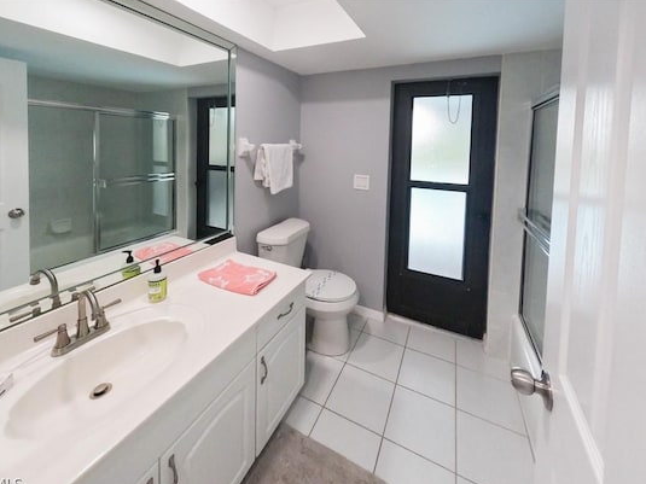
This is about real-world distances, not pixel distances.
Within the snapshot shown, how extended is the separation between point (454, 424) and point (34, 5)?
2.46 meters

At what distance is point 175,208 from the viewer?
172 centimetres

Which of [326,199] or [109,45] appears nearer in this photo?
[109,45]

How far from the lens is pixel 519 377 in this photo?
2.28 feet

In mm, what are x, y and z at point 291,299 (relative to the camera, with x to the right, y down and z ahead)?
(-150, 278, 1598)

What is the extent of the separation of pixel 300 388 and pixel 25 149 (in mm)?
1527

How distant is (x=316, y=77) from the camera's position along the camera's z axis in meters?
2.64

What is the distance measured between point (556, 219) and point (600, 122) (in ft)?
0.87

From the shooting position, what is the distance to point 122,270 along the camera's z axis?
140 centimetres

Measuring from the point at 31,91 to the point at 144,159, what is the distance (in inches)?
18.2

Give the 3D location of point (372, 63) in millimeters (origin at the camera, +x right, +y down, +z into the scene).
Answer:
(343, -1232, 2306)

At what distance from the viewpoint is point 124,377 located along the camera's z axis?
115 centimetres

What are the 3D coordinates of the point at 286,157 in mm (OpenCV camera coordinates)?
(-261, -612, 2424)

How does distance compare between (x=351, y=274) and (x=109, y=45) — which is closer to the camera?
(x=109, y=45)

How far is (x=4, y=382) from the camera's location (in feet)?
2.89

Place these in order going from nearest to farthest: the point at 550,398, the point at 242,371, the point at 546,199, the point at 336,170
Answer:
the point at 550,398
the point at 242,371
the point at 546,199
the point at 336,170

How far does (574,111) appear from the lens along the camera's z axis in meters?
0.61

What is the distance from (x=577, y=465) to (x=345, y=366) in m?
1.77

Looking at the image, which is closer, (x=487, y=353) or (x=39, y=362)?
(x=39, y=362)

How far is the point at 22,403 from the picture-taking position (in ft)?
2.91

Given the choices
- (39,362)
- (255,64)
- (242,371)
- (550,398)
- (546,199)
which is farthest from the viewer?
(255,64)

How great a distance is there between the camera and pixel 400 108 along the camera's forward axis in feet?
8.20

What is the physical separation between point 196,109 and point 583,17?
1652 millimetres
